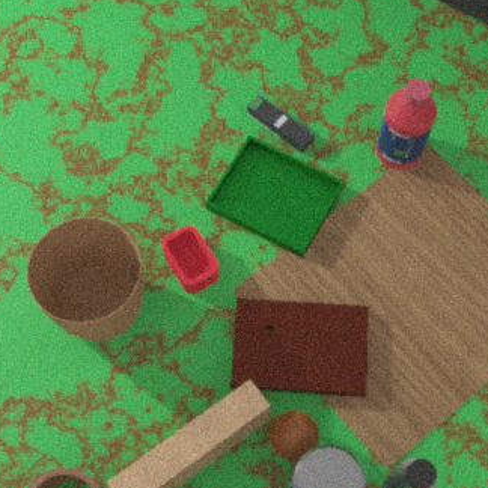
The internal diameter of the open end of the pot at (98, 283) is 13 centimetres.
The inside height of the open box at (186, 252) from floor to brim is 3 centimetres.
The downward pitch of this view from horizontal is 66°.
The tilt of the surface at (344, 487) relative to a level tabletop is 0°.
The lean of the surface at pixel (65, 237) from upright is 4°.
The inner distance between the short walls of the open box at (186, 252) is 6 centimetres.
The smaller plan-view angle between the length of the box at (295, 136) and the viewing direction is 48°.
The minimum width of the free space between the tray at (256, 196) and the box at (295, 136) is 2 centimetres.
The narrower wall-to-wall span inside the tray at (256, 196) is 11 centimetres.
